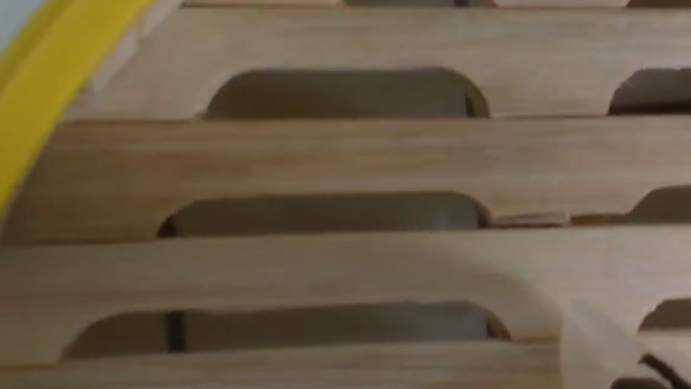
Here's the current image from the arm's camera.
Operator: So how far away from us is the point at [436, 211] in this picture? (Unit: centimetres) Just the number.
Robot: 14.2
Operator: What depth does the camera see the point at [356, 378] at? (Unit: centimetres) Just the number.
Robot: 13.4
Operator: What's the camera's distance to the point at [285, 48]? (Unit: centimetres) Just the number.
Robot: 12.6
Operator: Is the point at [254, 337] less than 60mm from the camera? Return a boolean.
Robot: False
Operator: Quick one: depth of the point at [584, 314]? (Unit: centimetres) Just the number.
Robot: 14.3
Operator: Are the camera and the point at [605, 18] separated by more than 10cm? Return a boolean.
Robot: True
